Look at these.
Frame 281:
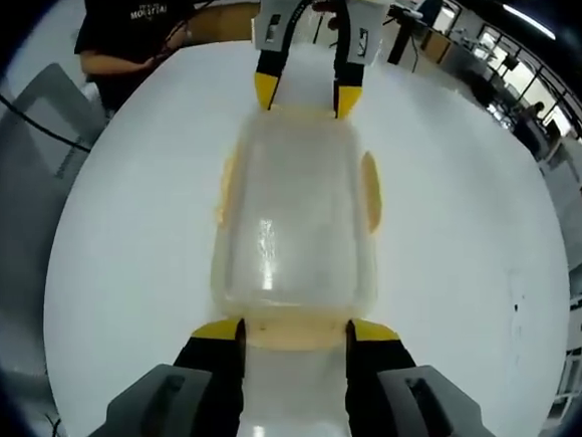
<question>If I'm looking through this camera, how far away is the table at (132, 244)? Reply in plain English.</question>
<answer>Maybe 142 mm.</answer>
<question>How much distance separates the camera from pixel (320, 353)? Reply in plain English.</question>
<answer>That's 123 mm.</answer>
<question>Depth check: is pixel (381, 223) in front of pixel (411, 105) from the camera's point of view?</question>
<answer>Yes.</answer>
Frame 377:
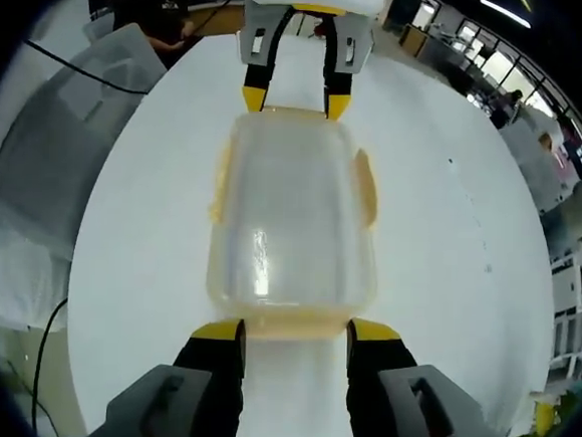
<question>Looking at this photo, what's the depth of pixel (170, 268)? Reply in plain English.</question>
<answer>Its depth is about 177 mm.</answer>
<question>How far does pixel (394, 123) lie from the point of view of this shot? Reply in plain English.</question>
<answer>About 323 mm.</answer>
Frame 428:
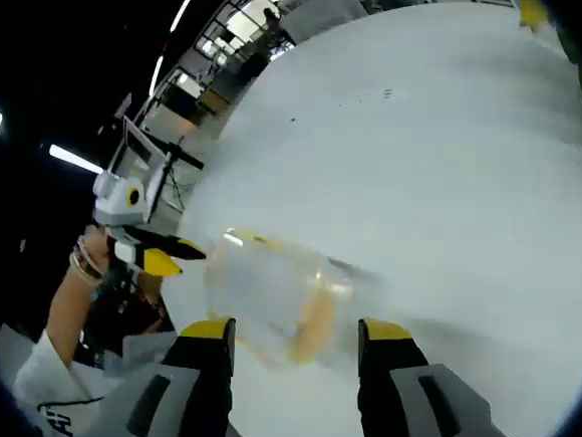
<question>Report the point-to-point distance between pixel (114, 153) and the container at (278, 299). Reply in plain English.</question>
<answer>Around 5497 mm, point to point.</answer>
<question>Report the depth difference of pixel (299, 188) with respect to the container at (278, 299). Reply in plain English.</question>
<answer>Roughly 58 mm.</answer>
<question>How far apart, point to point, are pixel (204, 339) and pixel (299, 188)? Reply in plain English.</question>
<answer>It comes to 269 mm.</answer>
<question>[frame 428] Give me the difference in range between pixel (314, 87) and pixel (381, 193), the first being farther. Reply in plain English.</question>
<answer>It's 214 mm deeper.</answer>
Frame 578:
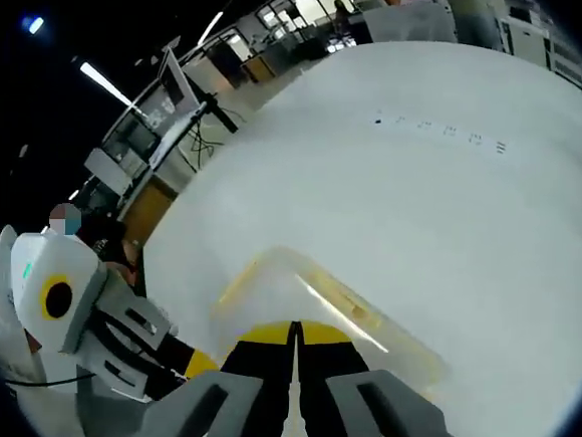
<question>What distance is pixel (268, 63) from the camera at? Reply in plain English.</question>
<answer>Looks like 3941 mm.</answer>
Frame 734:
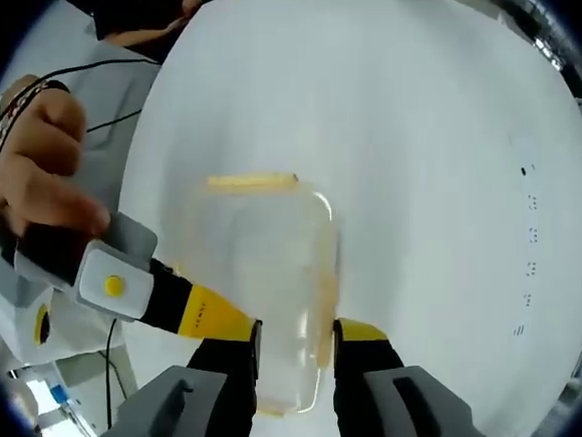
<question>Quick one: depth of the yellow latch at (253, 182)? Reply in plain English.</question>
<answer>I'd estimate 205 mm.</answer>
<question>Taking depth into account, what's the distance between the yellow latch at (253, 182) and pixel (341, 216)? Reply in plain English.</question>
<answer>Looks like 91 mm.</answer>
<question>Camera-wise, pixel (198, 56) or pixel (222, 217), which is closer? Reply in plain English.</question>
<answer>Pixel (222, 217) is closer.</answer>
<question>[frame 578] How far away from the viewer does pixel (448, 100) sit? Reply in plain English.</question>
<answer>About 256 mm from the camera.</answer>
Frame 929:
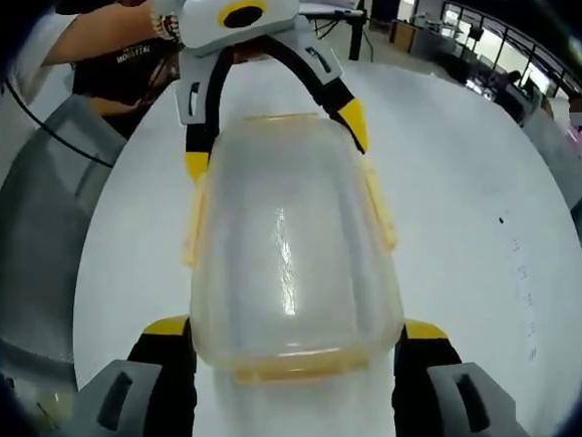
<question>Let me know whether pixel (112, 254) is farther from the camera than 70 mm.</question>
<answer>Yes.</answer>
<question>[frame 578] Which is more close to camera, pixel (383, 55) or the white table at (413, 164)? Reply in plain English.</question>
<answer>The white table at (413, 164) is nearer the lens.</answer>
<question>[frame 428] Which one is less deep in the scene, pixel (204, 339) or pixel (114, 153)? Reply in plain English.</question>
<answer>I'd say pixel (204, 339).</answer>
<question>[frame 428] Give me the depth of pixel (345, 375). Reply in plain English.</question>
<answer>Maybe 164 mm.</answer>
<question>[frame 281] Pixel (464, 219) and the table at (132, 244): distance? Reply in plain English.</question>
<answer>Estimated: 331 mm.</answer>
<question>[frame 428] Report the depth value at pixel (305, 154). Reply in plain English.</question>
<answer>Its depth is about 346 mm.</answer>
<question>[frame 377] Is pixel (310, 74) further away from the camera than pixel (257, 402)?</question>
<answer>Yes.</answer>
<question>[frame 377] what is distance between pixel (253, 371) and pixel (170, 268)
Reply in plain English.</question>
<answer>They're about 123 mm apart.</answer>
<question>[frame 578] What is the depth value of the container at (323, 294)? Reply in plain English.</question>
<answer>About 210 mm.</answer>
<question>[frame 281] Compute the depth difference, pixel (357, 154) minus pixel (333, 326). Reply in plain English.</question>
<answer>Pixel (357, 154) is 72 mm farther back.</answer>
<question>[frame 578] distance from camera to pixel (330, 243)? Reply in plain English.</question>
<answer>Maybe 240 mm.</answer>
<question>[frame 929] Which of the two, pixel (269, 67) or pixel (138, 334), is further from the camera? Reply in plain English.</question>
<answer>Pixel (269, 67) is more distant.</answer>
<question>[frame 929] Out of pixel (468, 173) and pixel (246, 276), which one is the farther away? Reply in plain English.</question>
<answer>Pixel (468, 173) is the farther one.</answer>
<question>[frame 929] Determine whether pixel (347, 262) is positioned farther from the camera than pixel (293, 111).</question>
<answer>No.</answer>
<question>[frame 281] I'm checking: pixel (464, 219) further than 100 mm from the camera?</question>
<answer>Yes.</answer>
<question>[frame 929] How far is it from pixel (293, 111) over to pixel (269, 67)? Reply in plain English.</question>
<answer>I'd say 223 mm.</answer>
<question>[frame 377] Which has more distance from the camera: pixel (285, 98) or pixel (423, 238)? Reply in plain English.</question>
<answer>It would be pixel (285, 98).</answer>
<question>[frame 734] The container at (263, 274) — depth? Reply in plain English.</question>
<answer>I'd estimate 198 mm.</answer>
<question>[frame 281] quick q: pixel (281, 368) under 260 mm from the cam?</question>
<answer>Yes.</answer>
